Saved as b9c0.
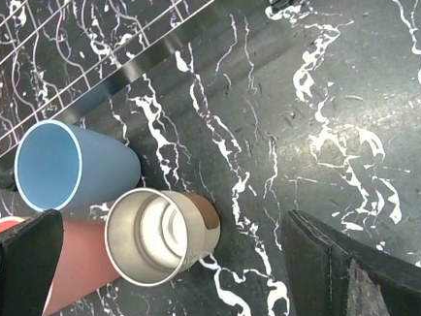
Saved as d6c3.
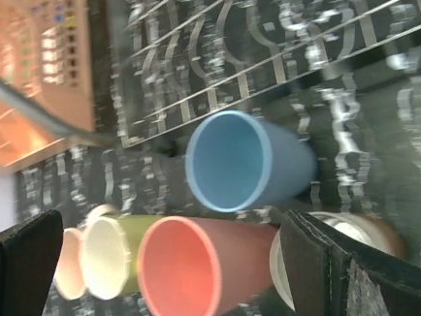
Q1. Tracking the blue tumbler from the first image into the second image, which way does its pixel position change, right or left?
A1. right

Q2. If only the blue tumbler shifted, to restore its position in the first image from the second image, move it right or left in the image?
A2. left

